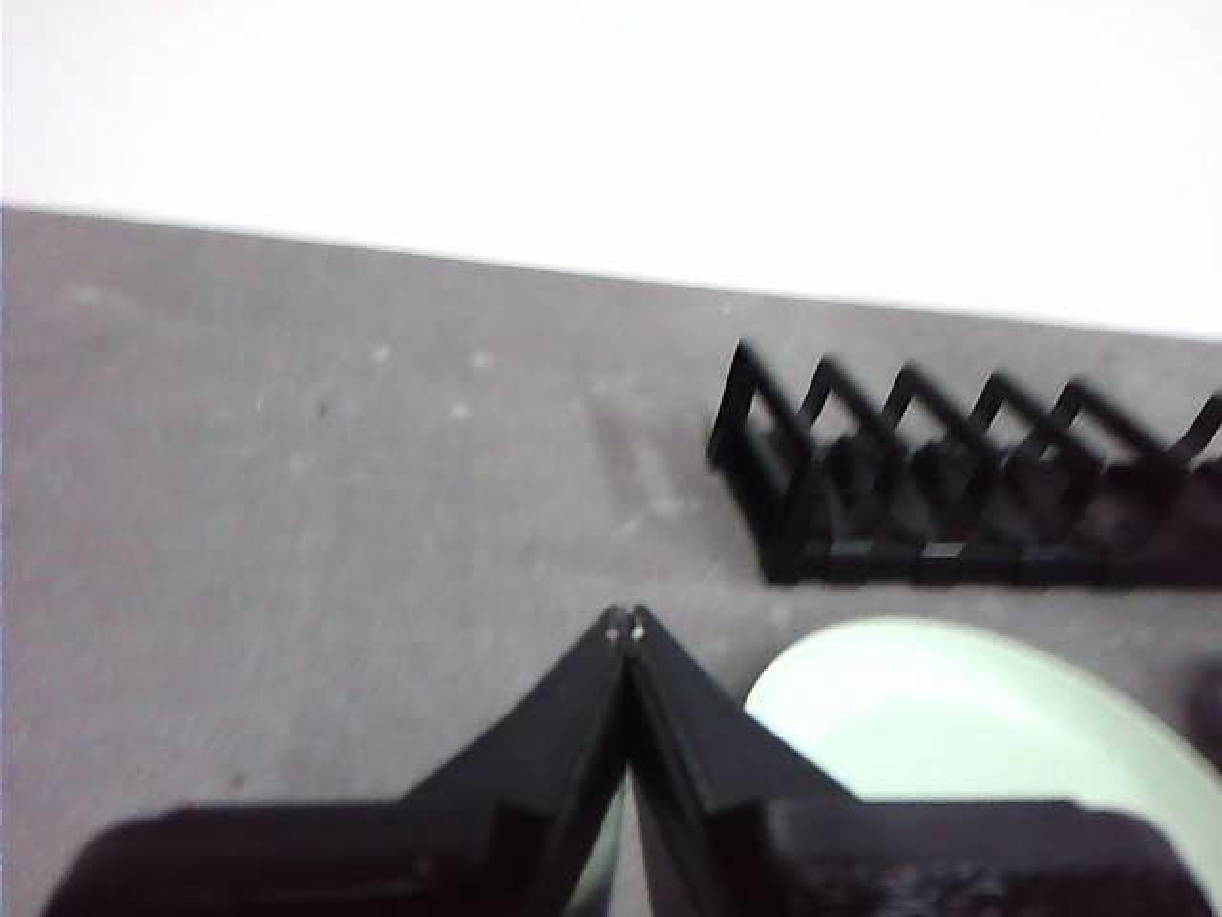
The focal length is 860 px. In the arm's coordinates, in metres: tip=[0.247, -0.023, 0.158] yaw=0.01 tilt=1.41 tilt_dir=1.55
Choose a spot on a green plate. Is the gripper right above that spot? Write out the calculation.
Green plate: at (955, 717)
Going straight down, the gripper lands: below the picture
Gap right in the picture ≈ 0.166 m
Gap up in the picture ≈ 0.154 m
Picture right, in the arm's axes = (cos(yaw), sin(yaw)) = (cos(0.01), sin(0.01)) = (1.000, 0.010)
Picture up, in the arm's axes = (-sin(yaw), cos(yaw)) = (-0.010, 1.000)
Move = gap right × picture right + gap up × picture up = 0.166 × (1.000, 0.010) + 0.154 × (-0.010, 1.000) = (0.164, 0.156) m
Goal = tip + move = (0.247, -0.023) + (0.164, 0.156) = (0.411, 0.133) m
Distance to move = √(0.164² + 0.156²) = 0.226 m
Lined up (within 0.02 m)? 0.226 ≥ 0.02, so no
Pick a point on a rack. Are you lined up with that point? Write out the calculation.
Rack: at (955, 488)
Going straight down, the gripper lands: below the picture
Gap right in the picture ≈ 0.200 m
Gap up in the picture ≈ 0.288 m
Picture right, in the arm's axes = (cos(yaw), sin(yaw)) = (cos(0.01), sin(0.01)) = (1.000, 0.010)
Picture up, in the arm's axes = (-sin(yaw), cos(yaw)) = (-0.010, 1.000)
Move = gap right × picture right + gap up × picture up = 0.200 × (1.000, 0.010) + 0.288 × (-0.010, 1.000) = (0.197, 0.290) m
Goal = tip + move = (0.247, -0.023) + (0.197, 0.290) = (0.444, 0.267) m
Distance to move = √(0.197² + 0.290²) = 0.351 m
Lined up (within 0.02 m)? 0.351 ≥ 0.02, so no
